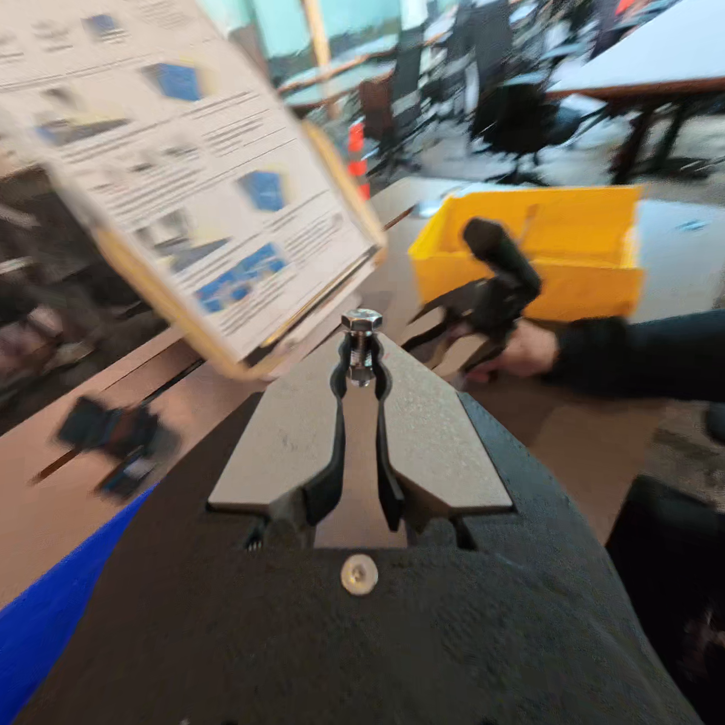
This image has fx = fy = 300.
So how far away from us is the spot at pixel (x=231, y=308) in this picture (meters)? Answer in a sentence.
Looking through the camera, the spot at pixel (x=231, y=308) is about 0.367 meters away.
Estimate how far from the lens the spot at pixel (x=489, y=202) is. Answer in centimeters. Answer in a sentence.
The range from the camera to the spot at pixel (x=489, y=202) is 54.6 centimeters.
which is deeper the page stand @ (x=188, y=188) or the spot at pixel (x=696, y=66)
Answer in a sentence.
Comparing the page stand @ (x=188, y=188) with the spot at pixel (x=696, y=66), the object at greater depth is the spot at pixel (x=696, y=66).
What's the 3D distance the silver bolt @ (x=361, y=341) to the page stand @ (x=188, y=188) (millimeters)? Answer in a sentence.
As the crow flies, the silver bolt @ (x=361, y=341) to the page stand @ (x=188, y=188) is 345 millimeters.
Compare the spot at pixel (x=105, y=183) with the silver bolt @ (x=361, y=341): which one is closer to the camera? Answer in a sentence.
Of the spot at pixel (x=105, y=183) and the silver bolt @ (x=361, y=341), the lower depth value goes to the silver bolt @ (x=361, y=341).
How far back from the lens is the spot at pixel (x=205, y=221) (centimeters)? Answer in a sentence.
The distance between the lens and the spot at pixel (x=205, y=221) is 35.6 centimeters.
